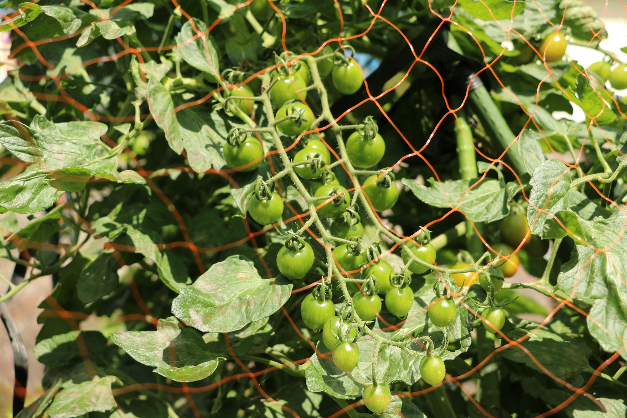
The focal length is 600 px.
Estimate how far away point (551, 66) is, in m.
0.49
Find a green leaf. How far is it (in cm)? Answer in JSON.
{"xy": [229, 297], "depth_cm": 36.0}
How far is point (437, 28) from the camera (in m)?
0.44
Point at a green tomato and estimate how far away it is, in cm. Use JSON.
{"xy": [244, 155], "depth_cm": 38.0}
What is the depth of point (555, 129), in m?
0.46
